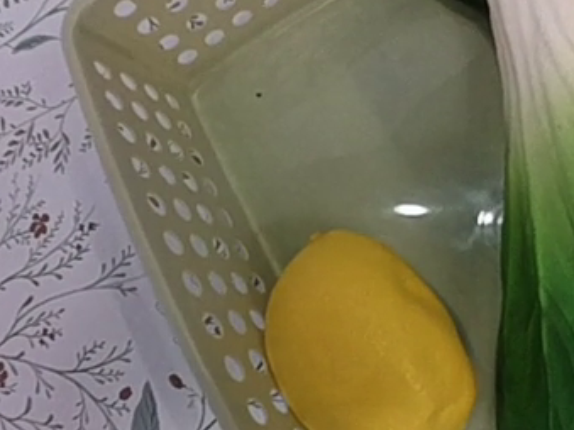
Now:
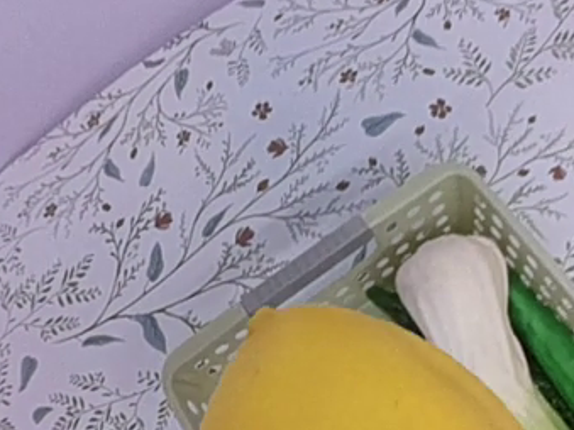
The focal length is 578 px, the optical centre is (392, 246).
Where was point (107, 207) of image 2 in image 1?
out of view
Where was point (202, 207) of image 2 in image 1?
out of view
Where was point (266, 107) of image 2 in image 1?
out of view
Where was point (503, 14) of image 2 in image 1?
out of view
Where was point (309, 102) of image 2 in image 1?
out of view
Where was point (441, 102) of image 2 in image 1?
out of view
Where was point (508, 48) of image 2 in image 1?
out of view
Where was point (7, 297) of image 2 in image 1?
out of view
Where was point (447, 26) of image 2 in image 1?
out of view
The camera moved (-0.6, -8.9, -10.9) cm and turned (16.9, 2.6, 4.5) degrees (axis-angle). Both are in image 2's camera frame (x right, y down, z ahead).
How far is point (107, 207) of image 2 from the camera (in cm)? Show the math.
Match in image 1: out of view, so can't triangulate
Depth by eye ~ 44.0 cm
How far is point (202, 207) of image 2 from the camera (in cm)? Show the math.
Match in image 1: out of view, so can't triangulate
Depth by eye ~ 42.4 cm
